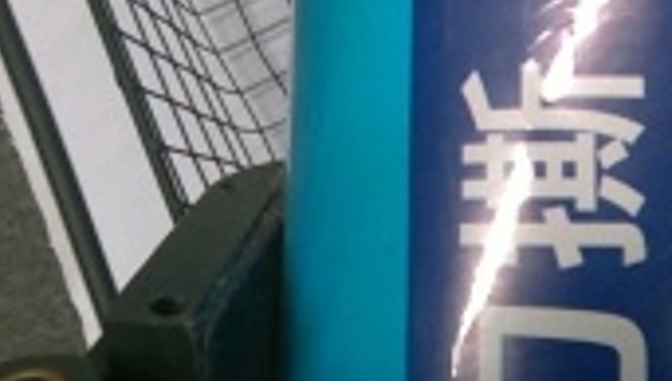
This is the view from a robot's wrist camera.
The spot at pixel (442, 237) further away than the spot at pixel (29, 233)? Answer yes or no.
No.
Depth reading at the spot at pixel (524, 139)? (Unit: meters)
0.066
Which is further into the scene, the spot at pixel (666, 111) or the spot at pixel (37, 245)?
spot at pixel (37, 245)
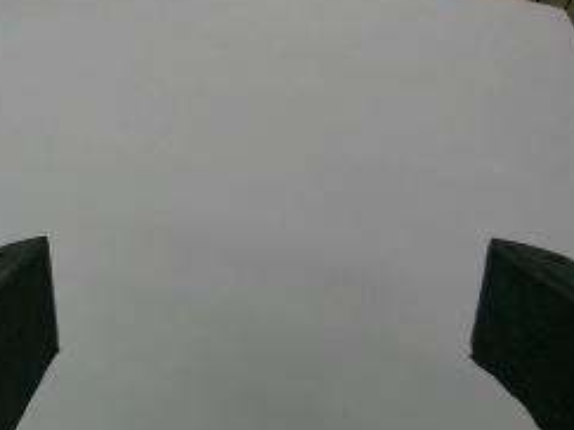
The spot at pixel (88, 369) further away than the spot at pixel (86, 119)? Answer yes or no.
No.
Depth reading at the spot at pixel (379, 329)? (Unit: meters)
0.177
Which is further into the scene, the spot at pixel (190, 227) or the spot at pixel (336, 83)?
spot at pixel (336, 83)
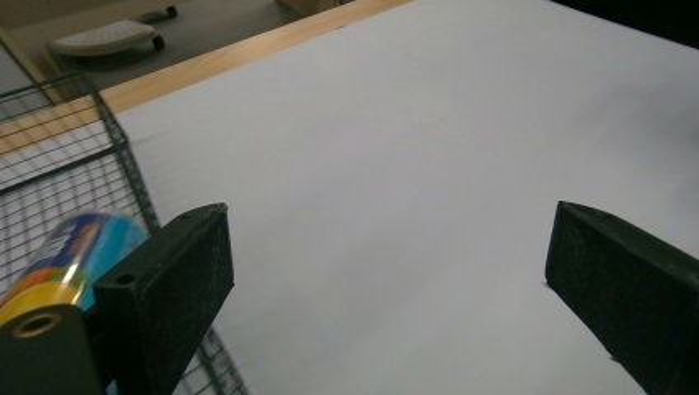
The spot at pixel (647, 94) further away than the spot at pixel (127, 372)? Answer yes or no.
Yes.
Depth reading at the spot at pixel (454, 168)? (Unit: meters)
0.304
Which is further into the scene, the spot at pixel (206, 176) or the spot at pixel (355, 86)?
spot at pixel (355, 86)
